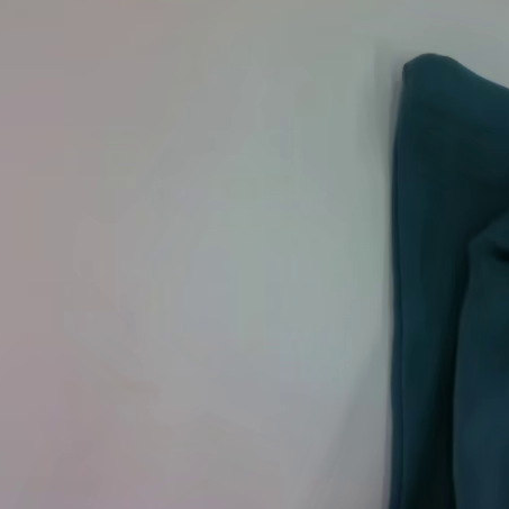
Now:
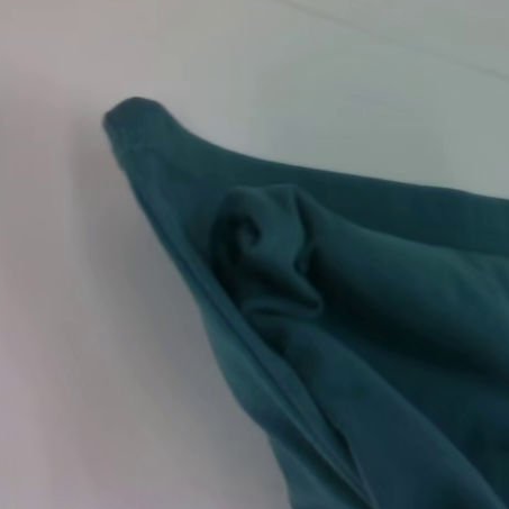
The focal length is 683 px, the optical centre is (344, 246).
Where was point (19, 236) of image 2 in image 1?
[355, 135]
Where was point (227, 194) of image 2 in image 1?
out of view
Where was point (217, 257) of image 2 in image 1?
[508, 187]
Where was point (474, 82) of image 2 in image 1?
out of view
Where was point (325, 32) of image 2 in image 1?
out of view
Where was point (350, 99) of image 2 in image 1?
out of view
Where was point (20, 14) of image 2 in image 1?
out of view
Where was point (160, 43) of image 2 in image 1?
out of view
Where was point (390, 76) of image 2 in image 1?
out of view
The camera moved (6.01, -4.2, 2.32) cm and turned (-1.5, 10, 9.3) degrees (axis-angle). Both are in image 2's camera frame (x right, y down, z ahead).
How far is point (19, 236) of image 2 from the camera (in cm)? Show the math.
In image 1: (355, 135)
Lens distortion: small
With the camera's turn undone = (355, 135) rotated by (1.5, -10, -9.3) degrees = (215, 124)
Shift in x = 215 − 19 = 196 px
Pixels from centre = 215 − 344 = -129 px
Depth = (focal length × move right − pixels from centre × move ahead) / shift = (683 × 6.01 − (-129) × 2.32) / 196 = (4104.83 − (-299.28)) / 196 = 4404.11 / 196 = 22.5 cm
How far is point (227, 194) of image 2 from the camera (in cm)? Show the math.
In image 1: out of view, so can't triangulate
Depth by eye ≈ 27.1 cm
